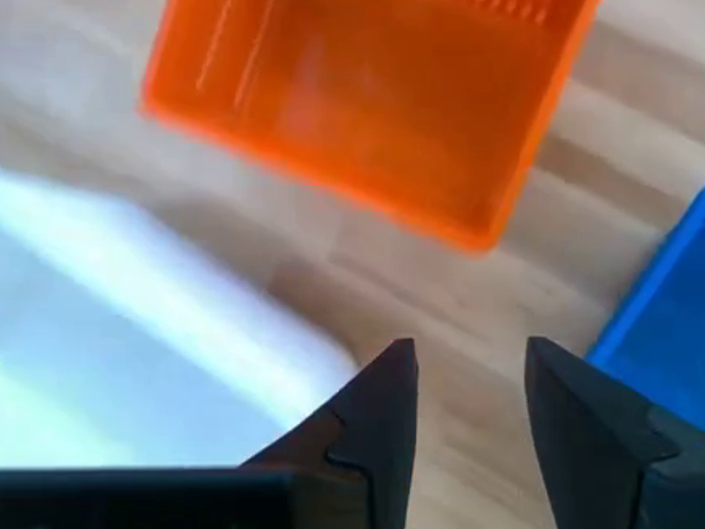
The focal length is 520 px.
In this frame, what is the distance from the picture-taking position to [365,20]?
26.4 cm

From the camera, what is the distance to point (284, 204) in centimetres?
28.5

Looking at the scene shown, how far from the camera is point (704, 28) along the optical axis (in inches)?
8.72

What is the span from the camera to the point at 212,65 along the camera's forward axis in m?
0.246

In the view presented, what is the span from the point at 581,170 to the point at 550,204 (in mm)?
22

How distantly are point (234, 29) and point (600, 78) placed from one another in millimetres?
173

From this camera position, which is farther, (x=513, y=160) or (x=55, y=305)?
(x=55, y=305)

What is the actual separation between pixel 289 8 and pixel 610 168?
0.590 feet

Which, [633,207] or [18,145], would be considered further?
[18,145]

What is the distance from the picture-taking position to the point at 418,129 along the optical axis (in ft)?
0.857

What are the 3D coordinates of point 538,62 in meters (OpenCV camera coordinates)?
(0.088, -0.096, 0.239)

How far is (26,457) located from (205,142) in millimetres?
196

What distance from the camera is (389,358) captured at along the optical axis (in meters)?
0.092

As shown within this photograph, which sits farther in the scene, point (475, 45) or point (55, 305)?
point (55, 305)

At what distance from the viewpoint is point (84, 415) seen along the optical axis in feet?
1.070

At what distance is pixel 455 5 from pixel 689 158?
5.26 inches

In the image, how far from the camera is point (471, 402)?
265 mm

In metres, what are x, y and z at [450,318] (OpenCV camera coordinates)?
(0.051, 0.028, 0.265)

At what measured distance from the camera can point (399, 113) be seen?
26.4cm

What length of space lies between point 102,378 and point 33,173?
0.406 ft

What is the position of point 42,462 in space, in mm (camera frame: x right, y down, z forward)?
(-168, 109, 310)
